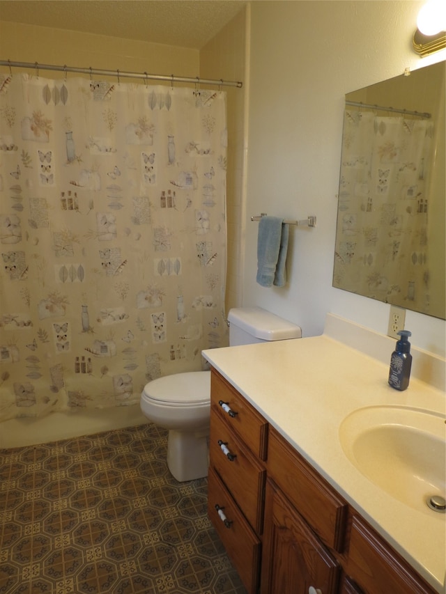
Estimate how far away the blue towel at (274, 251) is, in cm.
199.2
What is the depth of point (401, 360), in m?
1.231
